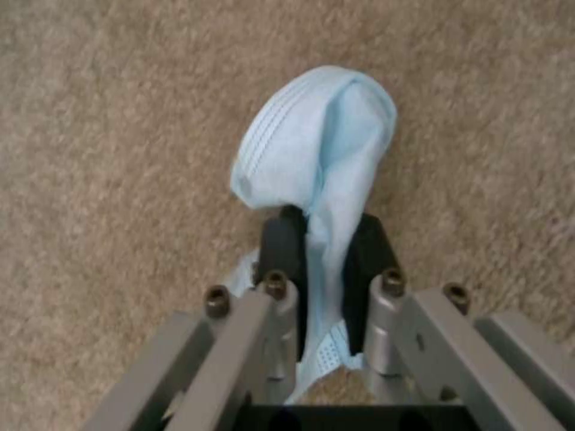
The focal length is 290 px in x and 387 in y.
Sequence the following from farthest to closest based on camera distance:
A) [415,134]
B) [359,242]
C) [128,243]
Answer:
[128,243] → [415,134] → [359,242]

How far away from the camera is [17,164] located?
14.5 cm

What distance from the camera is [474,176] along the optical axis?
11.8 cm

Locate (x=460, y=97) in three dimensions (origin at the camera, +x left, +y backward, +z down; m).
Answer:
(-0.068, -0.116, -0.036)

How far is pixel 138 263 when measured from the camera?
14.0 centimetres

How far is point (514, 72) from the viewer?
113 mm

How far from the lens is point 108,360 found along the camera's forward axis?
14.7cm

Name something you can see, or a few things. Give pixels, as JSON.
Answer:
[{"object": "light blue cloth", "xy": [314, 143]}]

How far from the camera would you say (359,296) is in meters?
0.091

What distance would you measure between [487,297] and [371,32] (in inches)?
3.71

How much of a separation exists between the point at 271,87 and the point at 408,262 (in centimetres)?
8.1

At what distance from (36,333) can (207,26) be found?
0.480 feet

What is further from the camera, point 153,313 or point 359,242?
point 153,313

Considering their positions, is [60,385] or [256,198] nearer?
[256,198]

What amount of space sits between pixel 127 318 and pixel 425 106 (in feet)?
0.505

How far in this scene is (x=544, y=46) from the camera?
0.362ft

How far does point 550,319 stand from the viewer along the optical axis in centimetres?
11.6

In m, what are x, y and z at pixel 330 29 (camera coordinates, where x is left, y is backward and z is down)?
(-0.017, -0.120, -0.058)
